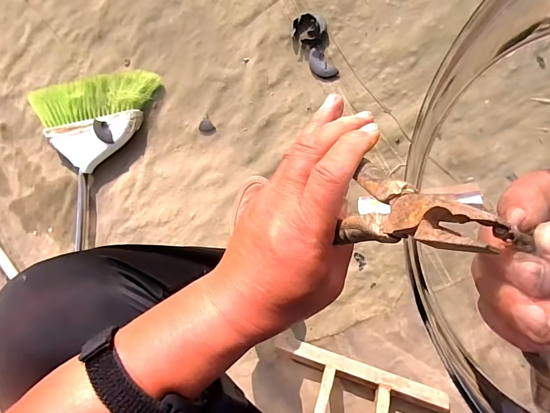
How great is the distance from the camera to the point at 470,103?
1.903 feet

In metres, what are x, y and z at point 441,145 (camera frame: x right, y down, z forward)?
(0.278, -0.101, 0.589)

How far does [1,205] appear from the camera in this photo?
845mm

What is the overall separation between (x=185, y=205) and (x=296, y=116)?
298 millimetres

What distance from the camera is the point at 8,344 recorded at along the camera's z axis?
0.281 meters

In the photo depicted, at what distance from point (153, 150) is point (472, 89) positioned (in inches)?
24.29

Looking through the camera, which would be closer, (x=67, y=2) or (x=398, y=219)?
(x=398, y=219)

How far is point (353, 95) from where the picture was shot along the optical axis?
0.658 meters

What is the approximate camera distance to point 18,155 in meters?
0.832

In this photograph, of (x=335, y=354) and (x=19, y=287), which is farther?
(x=335, y=354)

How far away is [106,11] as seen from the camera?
744 mm

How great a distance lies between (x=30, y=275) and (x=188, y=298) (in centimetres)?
15.3

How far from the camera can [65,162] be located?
0.788m

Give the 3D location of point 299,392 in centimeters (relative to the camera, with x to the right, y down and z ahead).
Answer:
(5.0, 37.7, 71.8)

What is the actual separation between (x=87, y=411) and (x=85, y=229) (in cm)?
67.1

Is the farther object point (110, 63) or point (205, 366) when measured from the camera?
point (110, 63)

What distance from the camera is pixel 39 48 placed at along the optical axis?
78.3cm

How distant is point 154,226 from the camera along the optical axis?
77.3 cm

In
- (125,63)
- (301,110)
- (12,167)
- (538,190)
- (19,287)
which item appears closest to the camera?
(538,190)

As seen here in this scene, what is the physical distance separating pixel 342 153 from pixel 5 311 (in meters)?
0.290

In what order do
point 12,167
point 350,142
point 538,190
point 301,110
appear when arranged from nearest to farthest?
point 538,190 < point 350,142 < point 301,110 < point 12,167

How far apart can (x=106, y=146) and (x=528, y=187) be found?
2.487 feet

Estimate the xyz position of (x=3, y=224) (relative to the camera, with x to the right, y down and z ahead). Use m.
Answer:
(-0.653, 0.042, 0.849)
